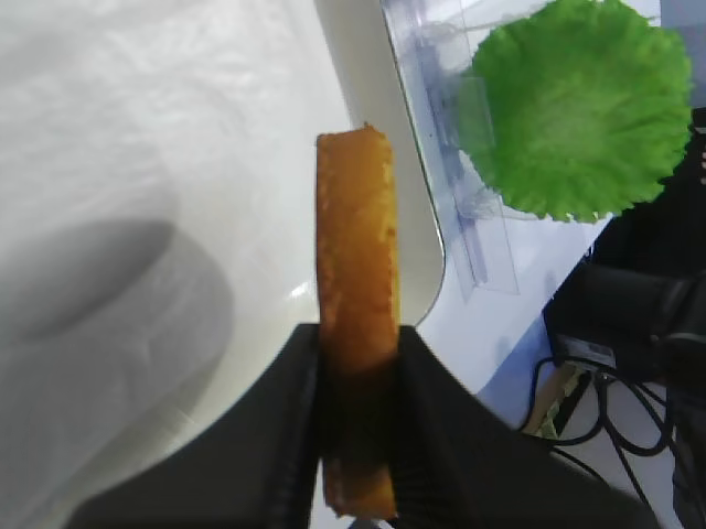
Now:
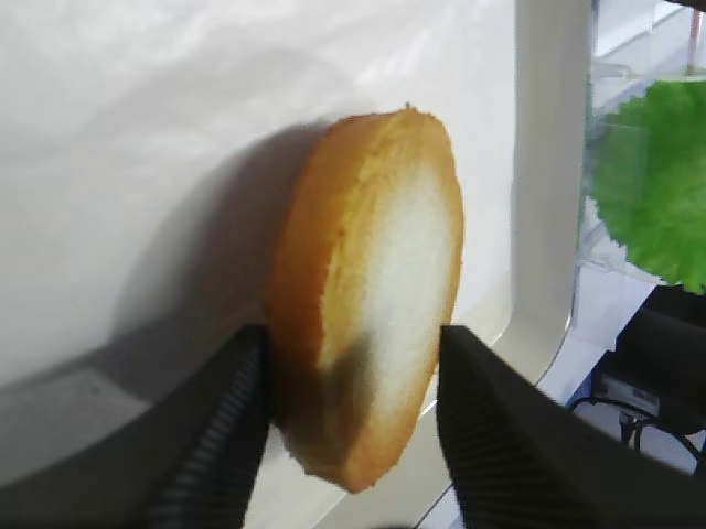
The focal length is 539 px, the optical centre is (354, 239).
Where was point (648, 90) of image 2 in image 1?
[484, 41]
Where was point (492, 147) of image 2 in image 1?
[319, 106]
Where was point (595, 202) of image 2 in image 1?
[469, 155]
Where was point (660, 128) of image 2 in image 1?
[499, 76]
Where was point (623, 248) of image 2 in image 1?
[499, 193]
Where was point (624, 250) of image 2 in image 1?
[500, 195]
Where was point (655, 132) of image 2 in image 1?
[497, 81]
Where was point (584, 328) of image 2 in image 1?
[492, 278]
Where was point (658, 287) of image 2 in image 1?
[602, 243]
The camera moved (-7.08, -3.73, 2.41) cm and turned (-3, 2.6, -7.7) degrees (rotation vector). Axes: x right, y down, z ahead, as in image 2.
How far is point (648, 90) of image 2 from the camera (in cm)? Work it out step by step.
Match in image 1: (484, 41)
Lens distortion: small
Corrected for the turn = (484, 41) rotated by (3, -2.6, 7.7) degrees = (488, 29)
Shift in x = 488 − 648 = -160 px
Pixels from centre = 488 − 354 = 134 px
Depth = (focal length × move right − pixels from centre × move ahead) / shift = (539 × (-7.08) − 134 × 2.41) / (-160) = (-3816.12 − 322.94) / (-160) = -4139.06 / (-160) = 25.9 cm
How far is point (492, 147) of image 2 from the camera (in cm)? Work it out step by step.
Match in image 1: (319, 106)
Lens distortion: small
Corrected for the turn = (319, 106) rotated by (3, -2.6, 7.7) degrees = (314, 70)
Shift in x = 314 − 492 = -178 px
Pixels from centre = 314 − 354 = -40 px
Depth = (focal length × move right − pixels from centre × move ahead) / shift = (539 × (-7.08) − (-40) × 2.41) / (-178) = (-3816.12 − (-96.4)) / (-178) = -3719.72 / (-178) = 20.9 cm
